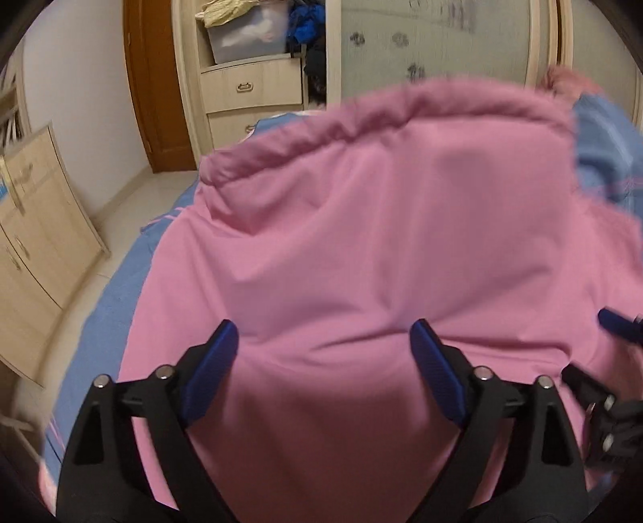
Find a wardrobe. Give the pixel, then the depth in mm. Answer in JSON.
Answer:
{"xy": [257, 89], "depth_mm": 803}

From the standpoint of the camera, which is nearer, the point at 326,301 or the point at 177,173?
the point at 326,301

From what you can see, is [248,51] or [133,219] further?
[133,219]

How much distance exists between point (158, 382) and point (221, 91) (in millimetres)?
1110

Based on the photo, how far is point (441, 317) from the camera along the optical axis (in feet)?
0.35

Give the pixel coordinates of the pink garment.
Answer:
[382, 241]

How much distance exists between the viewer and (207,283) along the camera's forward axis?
12.9cm

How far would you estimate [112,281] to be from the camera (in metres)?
0.23

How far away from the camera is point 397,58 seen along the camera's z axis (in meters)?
0.62

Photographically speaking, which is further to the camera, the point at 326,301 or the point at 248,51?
the point at 248,51

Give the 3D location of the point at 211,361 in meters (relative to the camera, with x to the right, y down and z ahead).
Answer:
(-0.043, 0.041, 0.084)

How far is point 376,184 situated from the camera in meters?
0.12

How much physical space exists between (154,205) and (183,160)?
1.536 feet

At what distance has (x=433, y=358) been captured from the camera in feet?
0.28

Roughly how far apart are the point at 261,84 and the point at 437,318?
1.02m

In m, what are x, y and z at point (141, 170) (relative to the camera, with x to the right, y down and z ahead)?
(-1.452, -0.684, 1.516)

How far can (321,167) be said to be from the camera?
0.12 metres

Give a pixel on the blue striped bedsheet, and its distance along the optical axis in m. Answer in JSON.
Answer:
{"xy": [117, 298], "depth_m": 0.208}

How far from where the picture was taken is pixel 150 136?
1.41 m
